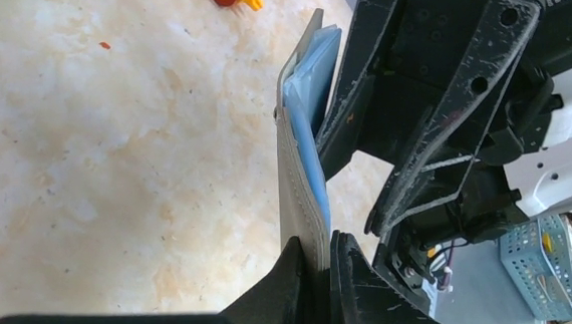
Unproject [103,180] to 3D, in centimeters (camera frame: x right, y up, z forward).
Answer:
(-11.3, -1.2, 28.0)

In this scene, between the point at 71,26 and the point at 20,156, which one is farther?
the point at 71,26

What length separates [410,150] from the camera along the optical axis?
185mm

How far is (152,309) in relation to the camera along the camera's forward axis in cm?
27.1

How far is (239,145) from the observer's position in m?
0.386

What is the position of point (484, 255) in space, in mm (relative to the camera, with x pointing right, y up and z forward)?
(365, -171, 761)

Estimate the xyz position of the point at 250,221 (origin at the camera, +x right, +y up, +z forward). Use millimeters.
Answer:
(-29, -49, 362)

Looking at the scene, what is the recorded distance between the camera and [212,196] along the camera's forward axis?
1.122 ft

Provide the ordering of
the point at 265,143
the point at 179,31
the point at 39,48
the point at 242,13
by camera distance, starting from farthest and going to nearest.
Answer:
the point at 242,13, the point at 265,143, the point at 179,31, the point at 39,48

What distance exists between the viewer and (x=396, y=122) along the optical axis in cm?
24.0

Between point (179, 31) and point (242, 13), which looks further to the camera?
point (242, 13)

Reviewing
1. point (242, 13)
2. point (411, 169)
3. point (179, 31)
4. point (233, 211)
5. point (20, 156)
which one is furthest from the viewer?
point (242, 13)

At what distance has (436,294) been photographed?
1.822 ft

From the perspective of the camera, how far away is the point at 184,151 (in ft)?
1.104

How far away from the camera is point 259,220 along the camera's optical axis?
14.59 inches

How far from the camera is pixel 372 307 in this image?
0.086 meters

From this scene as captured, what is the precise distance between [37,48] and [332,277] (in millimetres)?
259

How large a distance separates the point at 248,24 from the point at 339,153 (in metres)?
0.294

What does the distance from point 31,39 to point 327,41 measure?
0.204 meters

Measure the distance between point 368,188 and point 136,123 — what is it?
12.13 inches

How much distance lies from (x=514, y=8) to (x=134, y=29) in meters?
0.269

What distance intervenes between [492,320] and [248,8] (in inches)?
24.14

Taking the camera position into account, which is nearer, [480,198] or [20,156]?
[20,156]
